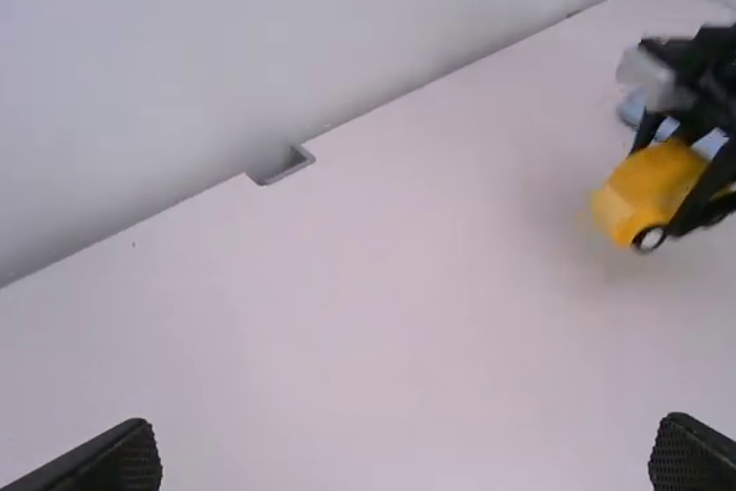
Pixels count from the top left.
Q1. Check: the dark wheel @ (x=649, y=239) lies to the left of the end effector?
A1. No.

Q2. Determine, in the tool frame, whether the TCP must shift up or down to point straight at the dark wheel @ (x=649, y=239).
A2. You'd move down.

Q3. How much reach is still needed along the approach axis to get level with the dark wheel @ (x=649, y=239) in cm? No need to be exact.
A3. Around 29 cm to go.

